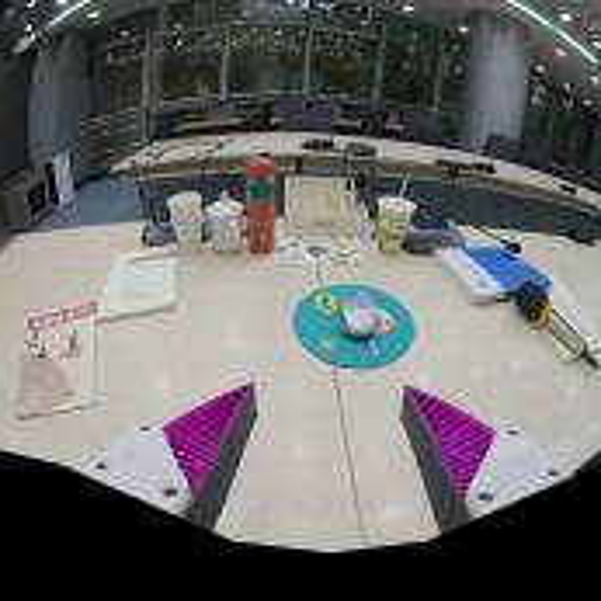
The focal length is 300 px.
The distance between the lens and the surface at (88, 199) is 3.262 m.
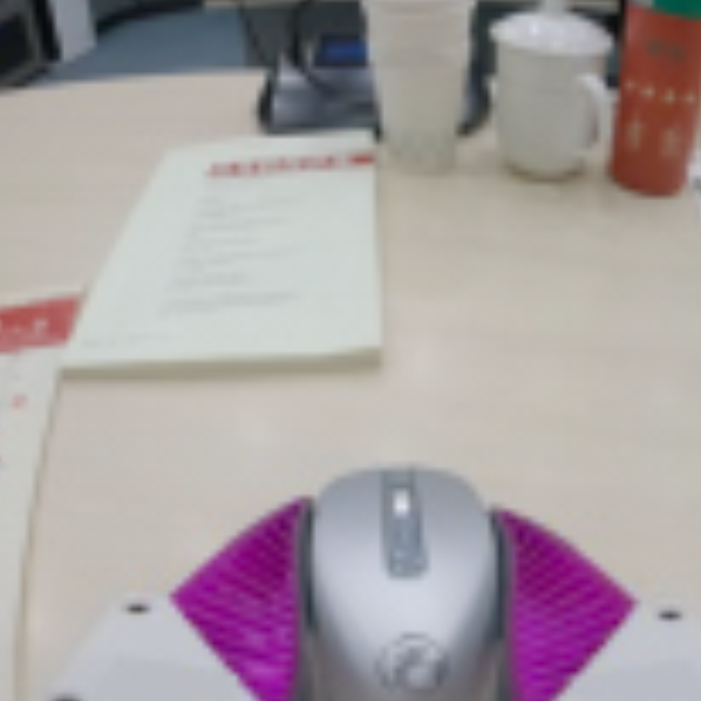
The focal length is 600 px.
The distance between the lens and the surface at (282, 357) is 0.301 m.
